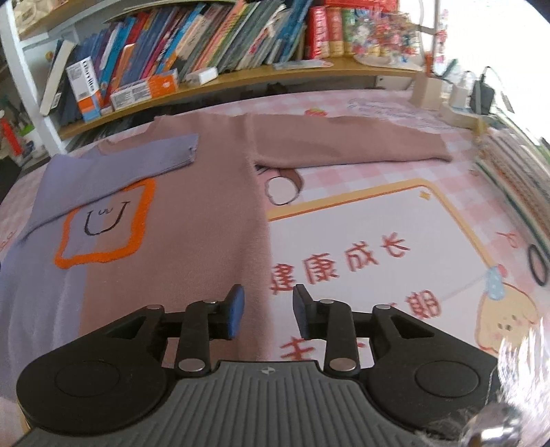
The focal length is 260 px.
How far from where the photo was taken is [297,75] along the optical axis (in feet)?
1.513

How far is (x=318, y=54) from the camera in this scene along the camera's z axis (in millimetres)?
486

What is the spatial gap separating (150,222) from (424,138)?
39.1cm

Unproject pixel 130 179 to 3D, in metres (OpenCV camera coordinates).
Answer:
(-0.183, -0.067, 0.305)

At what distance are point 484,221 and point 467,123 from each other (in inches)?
10.60

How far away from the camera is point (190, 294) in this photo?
0.195 metres

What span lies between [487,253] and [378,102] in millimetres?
360

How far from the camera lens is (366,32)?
0.411 metres

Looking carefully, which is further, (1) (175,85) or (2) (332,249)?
(1) (175,85)

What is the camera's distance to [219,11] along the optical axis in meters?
0.390

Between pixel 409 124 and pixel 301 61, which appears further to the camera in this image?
pixel 301 61

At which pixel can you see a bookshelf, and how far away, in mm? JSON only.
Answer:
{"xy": [213, 45], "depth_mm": 438}

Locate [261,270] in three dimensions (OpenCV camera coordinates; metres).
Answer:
(-0.005, 0.033, 0.204)

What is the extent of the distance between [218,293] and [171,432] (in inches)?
6.35

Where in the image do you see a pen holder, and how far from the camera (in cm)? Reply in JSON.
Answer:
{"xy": [426, 91], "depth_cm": 37.9}

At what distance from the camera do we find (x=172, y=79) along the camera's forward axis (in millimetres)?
431

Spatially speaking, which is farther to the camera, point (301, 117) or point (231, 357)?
point (301, 117)

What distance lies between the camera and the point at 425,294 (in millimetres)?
180

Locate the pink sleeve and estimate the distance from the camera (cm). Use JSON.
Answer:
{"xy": [343, 144], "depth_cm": 30.9}

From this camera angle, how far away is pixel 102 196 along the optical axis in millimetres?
292
